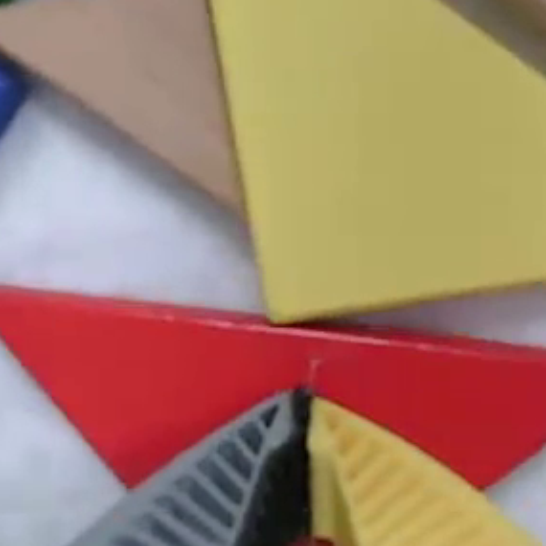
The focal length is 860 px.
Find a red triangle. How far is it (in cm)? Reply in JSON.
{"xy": [148, 376], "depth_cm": 12.5}
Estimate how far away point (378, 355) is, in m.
0.121
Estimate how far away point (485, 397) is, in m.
0.121
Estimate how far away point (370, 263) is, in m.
0.117
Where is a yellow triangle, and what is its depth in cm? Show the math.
Pixel: (416, 169)
Edge pixels: (268, 309), (475, 28)
Size in pixels = √((475 − 268)² + (309 − 28)²) = 349 px
Physical size ≈ 4.7 cm
Depth = focal length × physical size / size in pixels = 860 × 4.7 / 349 = 11.6 cm
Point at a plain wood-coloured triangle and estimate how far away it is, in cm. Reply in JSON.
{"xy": [125, 50], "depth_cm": 12.1}
